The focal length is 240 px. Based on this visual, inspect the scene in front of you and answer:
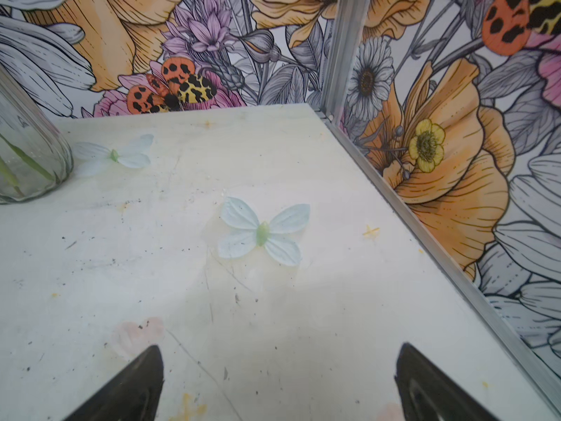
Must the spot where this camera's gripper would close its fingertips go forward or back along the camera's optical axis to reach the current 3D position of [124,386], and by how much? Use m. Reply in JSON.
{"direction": "back", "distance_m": 0.025}

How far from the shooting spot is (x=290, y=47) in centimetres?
43.9

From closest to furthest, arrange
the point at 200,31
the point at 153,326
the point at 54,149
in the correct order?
the point at 153,326 → the point at 54,149 → the point at 200,31

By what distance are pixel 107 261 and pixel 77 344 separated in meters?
0.07

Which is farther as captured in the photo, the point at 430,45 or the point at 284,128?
the point at 284,128

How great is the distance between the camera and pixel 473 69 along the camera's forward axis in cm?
26.3

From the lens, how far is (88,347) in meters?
0.17

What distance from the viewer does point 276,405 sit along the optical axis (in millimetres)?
156

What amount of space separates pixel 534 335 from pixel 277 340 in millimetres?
269

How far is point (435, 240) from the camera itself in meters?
0.33

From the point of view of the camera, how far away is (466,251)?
293mm

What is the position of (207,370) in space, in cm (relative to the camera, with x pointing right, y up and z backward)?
(-5.4, -11.0, -16.8)

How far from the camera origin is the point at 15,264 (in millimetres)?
213

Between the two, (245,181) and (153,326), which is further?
(245,181)

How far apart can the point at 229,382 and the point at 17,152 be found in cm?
30.0

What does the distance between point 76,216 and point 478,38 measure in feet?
1.52

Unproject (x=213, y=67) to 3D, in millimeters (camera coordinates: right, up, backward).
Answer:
(-117, 231, -422)

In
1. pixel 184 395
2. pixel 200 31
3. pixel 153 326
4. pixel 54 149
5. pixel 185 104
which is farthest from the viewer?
pixel 185 104

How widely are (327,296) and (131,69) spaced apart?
0.44m

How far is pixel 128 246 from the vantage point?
0.767ft

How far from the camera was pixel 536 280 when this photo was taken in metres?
0.23

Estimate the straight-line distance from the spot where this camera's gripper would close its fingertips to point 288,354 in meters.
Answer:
0.10

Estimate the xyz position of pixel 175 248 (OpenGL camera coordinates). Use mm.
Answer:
(-106, -37, -236)

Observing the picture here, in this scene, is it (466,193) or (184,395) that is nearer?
(184,395)

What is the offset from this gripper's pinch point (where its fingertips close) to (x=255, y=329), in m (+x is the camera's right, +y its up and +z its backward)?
(-0.019, -0.037, -0.097)

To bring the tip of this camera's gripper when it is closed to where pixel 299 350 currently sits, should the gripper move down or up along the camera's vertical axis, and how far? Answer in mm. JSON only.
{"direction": "down", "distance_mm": 48}

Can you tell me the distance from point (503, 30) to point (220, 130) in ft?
1.15
